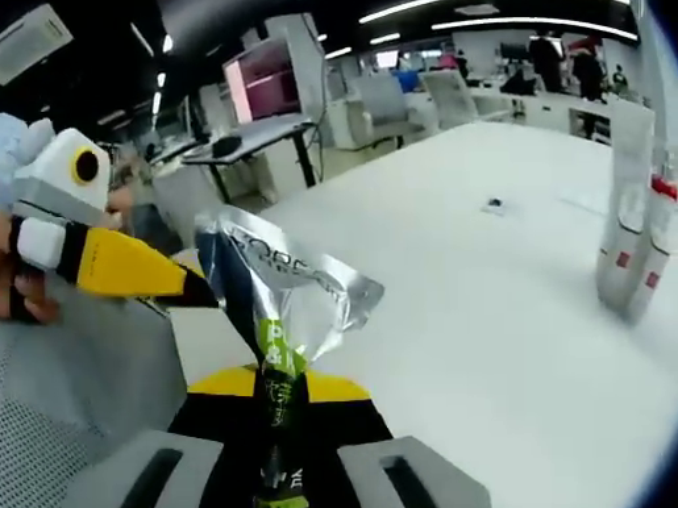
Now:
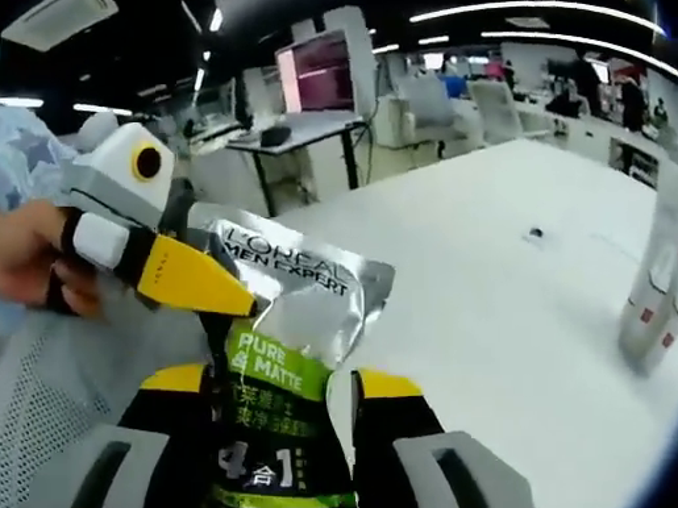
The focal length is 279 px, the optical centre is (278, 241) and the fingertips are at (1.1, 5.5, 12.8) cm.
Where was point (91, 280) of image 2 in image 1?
[42, 286]
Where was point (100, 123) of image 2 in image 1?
[39, 131]
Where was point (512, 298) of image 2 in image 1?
[480, 267]
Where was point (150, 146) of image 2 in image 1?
[88, 150]
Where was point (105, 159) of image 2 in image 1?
[47, 168]
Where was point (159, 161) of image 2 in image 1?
[97, 163]
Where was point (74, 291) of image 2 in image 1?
[34, 301]
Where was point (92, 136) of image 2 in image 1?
[32, 145]
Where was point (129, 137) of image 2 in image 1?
[68, 143]
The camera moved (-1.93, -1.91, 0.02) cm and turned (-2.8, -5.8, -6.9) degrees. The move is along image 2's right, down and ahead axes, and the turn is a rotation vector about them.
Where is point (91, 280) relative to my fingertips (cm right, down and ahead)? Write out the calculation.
Match in image 1: (42, 286)
Lens distortion: too large to triangulate
Estimated depth ≈ 14.9 cm
Right of the camera ≈ -12.0 cm
Down from the camera ≈ 2.5 cm
From the fingertips = (right, down, depth) - fingertips = (-12.0, 2.5, 14.9) - (1.1, 5.5, 12.8) = (-13.1, -3.0, 2.1) cm
Is that point where the fingertips would close? no
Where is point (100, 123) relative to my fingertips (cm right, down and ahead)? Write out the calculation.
Match in image 1: (39, 131)
Lens distortion: too large to triangulate
Estimated depth ≈ 15.2 cm
Right of the camera ≈ -12.4 cm
Down from the camera ≈ -8.2 cm
From the fingertips = (right, down, depth) - fingertips = (-12.4, -8.2, 15.2) - (1.1, 5.5, 12.8) = (-13.5, -13.7, 2.4) cm
Is that point where the fingertips would close? no
